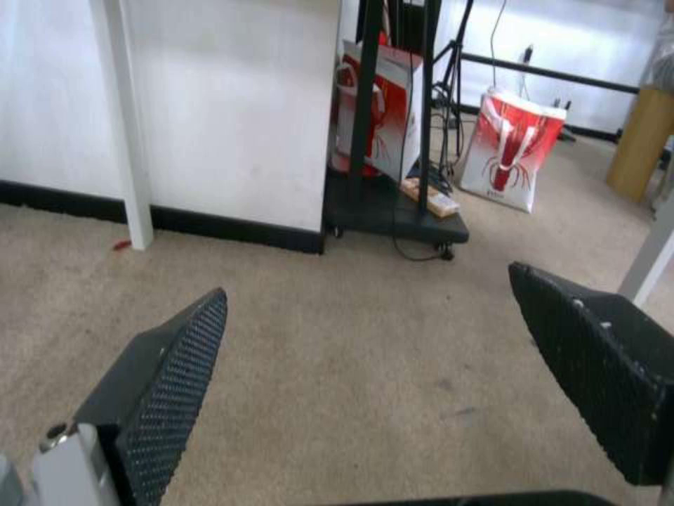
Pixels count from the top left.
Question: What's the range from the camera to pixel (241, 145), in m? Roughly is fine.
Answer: 0.80 m

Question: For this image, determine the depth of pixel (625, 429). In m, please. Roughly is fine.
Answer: 0.08 m

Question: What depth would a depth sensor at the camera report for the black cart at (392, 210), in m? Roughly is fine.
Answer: 0.99 m

